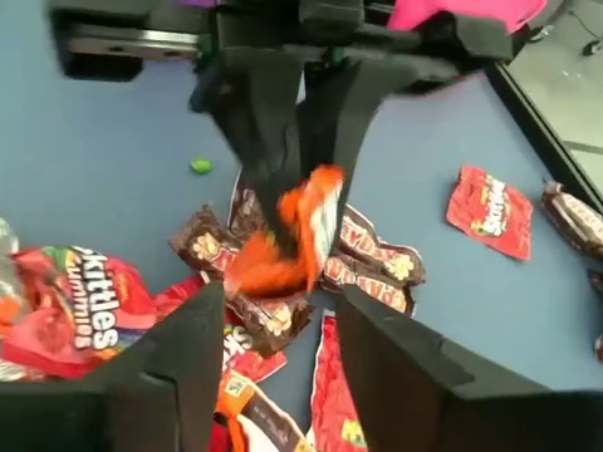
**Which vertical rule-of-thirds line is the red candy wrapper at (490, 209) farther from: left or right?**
left

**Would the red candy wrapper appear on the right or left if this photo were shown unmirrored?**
right

